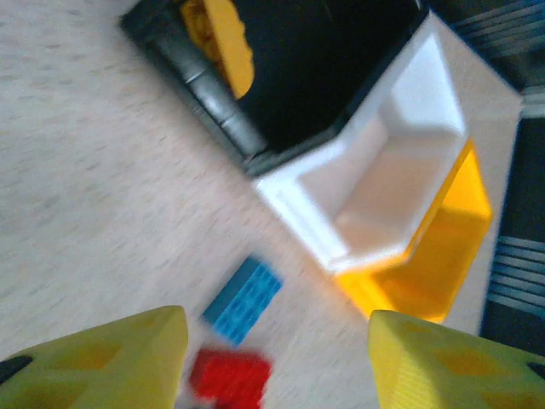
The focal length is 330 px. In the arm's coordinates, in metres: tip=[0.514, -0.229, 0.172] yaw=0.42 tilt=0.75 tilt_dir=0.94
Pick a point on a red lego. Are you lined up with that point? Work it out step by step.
Red lego: at (228, 375)
Going straight down, the gripper lands at: (128, 233)
Error right in the image ≈ 0.061 m
Error up in the image ≈ -0.115 m
Image right, in the arm's axes = (cos(yaw), sin(yaw)) = (cos(0.42), sin(0.42)) = (0.913, 0.408)
Image up, in the arm's axes = (-sin(yaw), cos(yaw)) = (-0.408, 0.913)
Move = error right × image right + error up × image up = 0.061 × (0.913, 0.408) + (-0.115) × (-0.408, 0.913) = (0.103, -0.080) m
Target = tip + move = (0.514, -0.229) + (0.103, -0.080) = (0.617, -0.309) m
Distance to move = √(0.103² + (-0.080)²) = 0.130 m
Lined up (within 0.02 m)? 0.130 ≥ 0.02, so no
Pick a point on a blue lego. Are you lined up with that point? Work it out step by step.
Blue lego: at (243, 298)
Going straight down, the gripper lands at: (128, 233)
Error right in the image ≈ 0.075 m
Error up in the image ≈ -0.058 m
Image right, in the arm's axes = (cos(yaw), sin(yaw)) = (cos(0.42), sin(0.42)) = (0.913, 0.408)
Image up, in the arm's axes = (-sin(yaw), cos(yaw)) = (-0.408, 0.913)
Move = error right × image right + error up × image up = 0.075 × (0.913, 0.408) + (-0.058) × (-0.408, 0.913) = (0.092, -0.022) m
Target = tip + move = (0.514, -0.229) + (0.092, -0.022) = (0.606, -0.251) m
Distance to move = √(0.092² + (-0.022)²) = 0.095 m
Lined up (within 0.02 m)? 0.095 ≥ 0.02, so no
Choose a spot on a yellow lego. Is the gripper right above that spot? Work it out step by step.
Yellow lego: at (220, 38)
Going straight down, the gripper lands at: (128, 233)
Error right in the image ≈ 0.049 m
Error up in the image ≈ 0.119 m
Image right, in the arm's axes = (cos(yaw), sin(yaw)) = (cos(0.42), sin(0.42)) = (0.913, 0.408)
Image up, in the arm's axes = (-sin(yaw), cos(yaw)) = (-0.408, 0.913)
Move = error right × image right + error up × image up = 0.049 × (0.913, 0.408) + 0.119 × (-0.408, 0.913) = (-0.004, 0.129) m
Target = tip + move = (0.514, -0.229) + (-0.004, 0.129) = (0.510, -0.100) m
Distance to move = √((-0.004)² + 0.129²) = 0.129 m
Lined up (within 0.02 m)? 0.129 ≥ 0.02, so no
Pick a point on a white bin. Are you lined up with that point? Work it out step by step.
White bin: at (400, 179)
Going straight down, the gripper lands at: (128, 233)
Error right in the image ≈ 0.234 m
Error up in the image ≈ 0.029 m
Image right, in the arm's axes = (cos(yaw), sin(yaw)) = (cos(0.42), sin(0.42)) = (0.913, 0.408)
Image up, in the arm's axes = (-sin(yaw), cos(yaw)) = (-0.408, 0.913)
Move = error right × image right + error up × image up = 0.234 × (0.913, 0.408) + 0.029 × (-0.408, 0.913) = (0.202, 0.122) m
Target = tip + move = (0.514, -0.229) + (0.202, 0.122) = (0.716, -0.107) m
Distance to move = √(0.202² + 0.122²) = 0.236 m
Lined up (within 0.02 m)? 0.236 ≥ 0.02, so no
